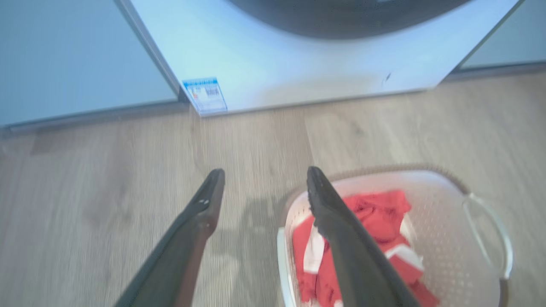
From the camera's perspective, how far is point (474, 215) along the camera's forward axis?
0.280 metres

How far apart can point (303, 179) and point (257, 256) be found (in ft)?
0.579

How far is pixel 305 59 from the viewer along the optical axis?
1.194 feet

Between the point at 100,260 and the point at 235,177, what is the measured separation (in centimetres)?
31.0

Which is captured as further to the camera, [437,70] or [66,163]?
[66,163]

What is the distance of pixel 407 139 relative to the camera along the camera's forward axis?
48.0 cm

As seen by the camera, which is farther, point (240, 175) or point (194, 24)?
point (240, 175)

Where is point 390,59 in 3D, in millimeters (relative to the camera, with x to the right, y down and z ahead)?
(223, -166, 389)

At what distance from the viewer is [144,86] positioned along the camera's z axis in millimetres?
391

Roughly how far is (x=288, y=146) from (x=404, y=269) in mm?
302

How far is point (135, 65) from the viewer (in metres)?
0.343

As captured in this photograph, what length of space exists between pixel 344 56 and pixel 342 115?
0.560ft

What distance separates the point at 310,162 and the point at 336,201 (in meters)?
0.392

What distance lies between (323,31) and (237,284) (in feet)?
1.425

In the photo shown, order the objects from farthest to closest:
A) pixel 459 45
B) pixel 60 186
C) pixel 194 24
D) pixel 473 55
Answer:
pixel 60 186 > pixel 473 55 > pixel 459 45 > pixel 194 24

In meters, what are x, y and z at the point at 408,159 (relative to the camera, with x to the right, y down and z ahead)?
(0.307, 0.027, 0.462)

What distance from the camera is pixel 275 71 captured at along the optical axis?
38.3 centimetres

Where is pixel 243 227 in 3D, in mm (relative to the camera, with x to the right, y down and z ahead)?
(-56, 160, 414)

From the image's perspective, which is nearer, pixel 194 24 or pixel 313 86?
pixel 194 24

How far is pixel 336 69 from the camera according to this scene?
39.9 cm

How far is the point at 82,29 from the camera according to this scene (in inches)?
10.68

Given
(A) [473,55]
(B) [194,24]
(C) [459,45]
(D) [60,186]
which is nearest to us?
(B) [194,24]

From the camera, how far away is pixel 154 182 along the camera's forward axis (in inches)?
18.10
